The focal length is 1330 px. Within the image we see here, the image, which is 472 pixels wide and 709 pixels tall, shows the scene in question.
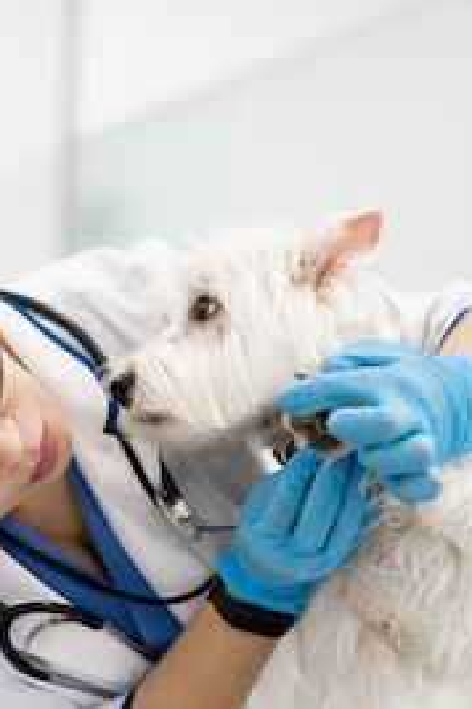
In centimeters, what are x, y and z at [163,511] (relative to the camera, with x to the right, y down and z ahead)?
(-6, 14, 115)

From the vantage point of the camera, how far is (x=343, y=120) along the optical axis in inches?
117

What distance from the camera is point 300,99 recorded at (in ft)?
10.2

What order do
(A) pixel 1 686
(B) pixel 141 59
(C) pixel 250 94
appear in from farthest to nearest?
(B) pixel 141 59 → (C) pixel 250 94 → (A) pixel 1 686

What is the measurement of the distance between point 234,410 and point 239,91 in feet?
7.83

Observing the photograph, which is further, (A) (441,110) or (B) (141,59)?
(B) (141,59)

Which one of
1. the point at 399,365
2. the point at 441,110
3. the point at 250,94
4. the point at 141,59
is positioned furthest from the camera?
the point at 141,59

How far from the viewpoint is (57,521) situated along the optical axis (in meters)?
1.20

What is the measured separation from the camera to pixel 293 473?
96 centimetres

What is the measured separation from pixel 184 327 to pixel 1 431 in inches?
7.5

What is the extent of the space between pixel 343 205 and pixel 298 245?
1841mm

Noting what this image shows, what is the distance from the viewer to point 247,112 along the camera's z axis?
3.33 m

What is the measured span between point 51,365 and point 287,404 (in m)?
0.32

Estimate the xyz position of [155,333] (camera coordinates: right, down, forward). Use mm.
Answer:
(-77, -20, 1255)

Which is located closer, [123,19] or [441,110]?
[441,110]

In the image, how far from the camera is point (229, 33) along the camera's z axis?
365 centimetres

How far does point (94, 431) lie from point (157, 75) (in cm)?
288

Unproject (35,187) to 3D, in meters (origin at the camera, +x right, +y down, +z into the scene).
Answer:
(-0.59, -0.49, 3.91)

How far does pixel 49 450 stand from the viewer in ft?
3.48

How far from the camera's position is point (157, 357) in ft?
3.51

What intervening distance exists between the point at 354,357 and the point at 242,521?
157 millimetres

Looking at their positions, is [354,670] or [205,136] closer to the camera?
[354,670]

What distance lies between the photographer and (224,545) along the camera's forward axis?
1189 mm
